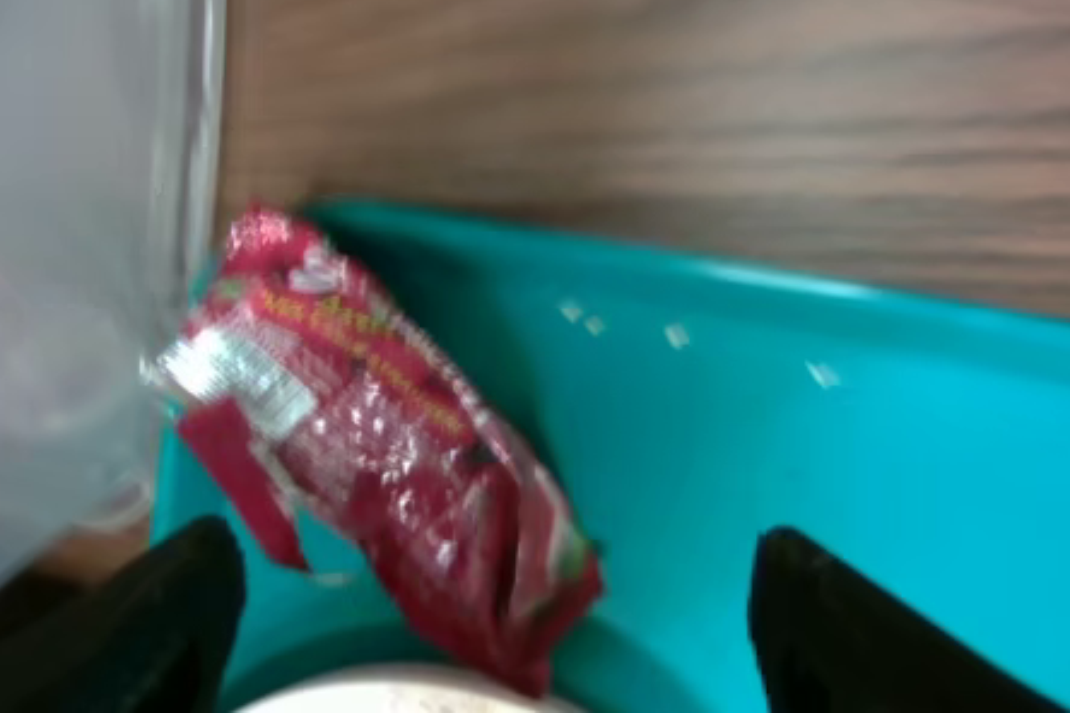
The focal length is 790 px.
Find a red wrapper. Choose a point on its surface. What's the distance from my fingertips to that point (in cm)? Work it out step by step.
Where the fingertips would meet: at (490, 558), depth ≈ 9.5 cm
Red wrapper: at (389, 437), depth ≈ 18.8 cm
Ahead = object depth - fingertip depth = 18.8 - 9.5 = 9.3 cm
Right of the fingertips ≈ -2.5 cm
Down from the fingertips ≈ 0.4 cm
Straight-line distance = √(ahead² + right² + down²) = √(9.3² + (-2.5)² + 0.4²) = 9.6 cm
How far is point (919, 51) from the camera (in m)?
0.18
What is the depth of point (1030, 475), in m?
0.19
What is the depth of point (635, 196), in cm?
19.6
